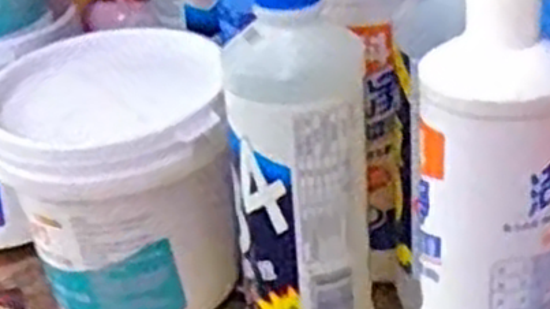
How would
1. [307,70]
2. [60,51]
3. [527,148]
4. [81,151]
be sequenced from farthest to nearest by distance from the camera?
1. [60,51]
2. [81,151]
3. [307,70]
4. [527,148]

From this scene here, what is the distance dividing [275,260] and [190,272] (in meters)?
0.08

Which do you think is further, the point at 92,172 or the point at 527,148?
the point at 92,172

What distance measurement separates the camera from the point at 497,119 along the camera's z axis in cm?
36.1

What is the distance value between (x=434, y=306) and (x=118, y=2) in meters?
0.31

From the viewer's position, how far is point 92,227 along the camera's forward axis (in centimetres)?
48.3

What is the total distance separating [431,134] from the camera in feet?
1.24

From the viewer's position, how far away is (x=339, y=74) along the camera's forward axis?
1.383 ft

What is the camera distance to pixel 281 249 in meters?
0.45

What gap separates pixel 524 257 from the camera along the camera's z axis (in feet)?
1.26

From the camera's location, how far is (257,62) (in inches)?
16.53

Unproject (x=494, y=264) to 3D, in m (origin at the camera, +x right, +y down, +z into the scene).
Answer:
(0.085, 0.042, 0.384)

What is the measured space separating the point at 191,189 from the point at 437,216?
0.14 metres

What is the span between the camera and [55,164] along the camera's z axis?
0.46 m

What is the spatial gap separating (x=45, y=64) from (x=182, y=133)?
0.12 m

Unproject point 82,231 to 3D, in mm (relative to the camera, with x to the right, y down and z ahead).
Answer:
(-93, 37, 486)

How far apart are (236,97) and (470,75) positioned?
11.0 cm

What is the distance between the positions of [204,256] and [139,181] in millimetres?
67

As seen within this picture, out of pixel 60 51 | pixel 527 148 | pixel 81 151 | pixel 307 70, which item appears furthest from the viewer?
pixel 60 51

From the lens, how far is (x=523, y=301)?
0.39 meters

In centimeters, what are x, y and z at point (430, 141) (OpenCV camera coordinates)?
(5.9, -0.5, 37.9)

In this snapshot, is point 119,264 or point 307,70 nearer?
point 307,70

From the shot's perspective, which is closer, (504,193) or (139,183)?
(504,193)
